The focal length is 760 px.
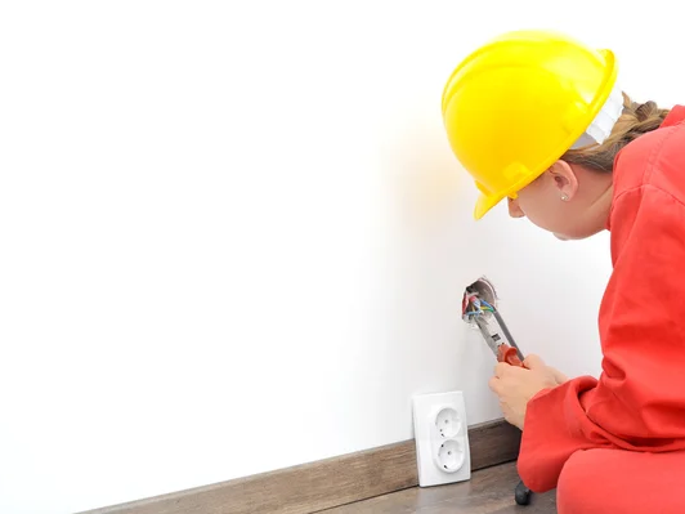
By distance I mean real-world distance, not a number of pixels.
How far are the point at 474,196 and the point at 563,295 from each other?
24cm

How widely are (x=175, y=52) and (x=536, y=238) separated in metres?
0.63

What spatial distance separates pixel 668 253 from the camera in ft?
2.49

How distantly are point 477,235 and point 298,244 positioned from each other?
0.30m

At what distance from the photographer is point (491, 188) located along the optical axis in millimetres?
972

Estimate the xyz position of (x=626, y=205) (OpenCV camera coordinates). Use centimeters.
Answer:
(30, -5, 79)

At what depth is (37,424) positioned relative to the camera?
86 centimetres

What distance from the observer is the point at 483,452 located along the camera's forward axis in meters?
1.18

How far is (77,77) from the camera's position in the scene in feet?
2.83

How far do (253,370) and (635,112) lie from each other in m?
0.58

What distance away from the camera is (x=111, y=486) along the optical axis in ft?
2.96

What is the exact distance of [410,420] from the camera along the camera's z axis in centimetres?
111

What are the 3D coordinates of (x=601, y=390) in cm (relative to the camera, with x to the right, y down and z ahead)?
(28, 15, 82)

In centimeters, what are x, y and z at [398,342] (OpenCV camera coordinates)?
(8, 12, 109)

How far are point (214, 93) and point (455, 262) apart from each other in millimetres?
435

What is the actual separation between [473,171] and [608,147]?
6.6 inches

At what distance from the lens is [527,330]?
1206mm

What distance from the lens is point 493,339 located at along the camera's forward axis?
3.72ft

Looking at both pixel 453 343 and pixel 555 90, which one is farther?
pixel 453 343

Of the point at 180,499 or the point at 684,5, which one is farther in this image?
the point at 684,5

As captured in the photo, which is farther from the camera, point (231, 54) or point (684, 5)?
point (684, 5)

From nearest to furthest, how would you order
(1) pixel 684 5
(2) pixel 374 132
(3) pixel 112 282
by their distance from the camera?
(3) pixel 112 282
(2) pixel 374 132
(1) pixel 684 5

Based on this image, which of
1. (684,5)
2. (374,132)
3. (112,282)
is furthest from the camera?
(684,5)
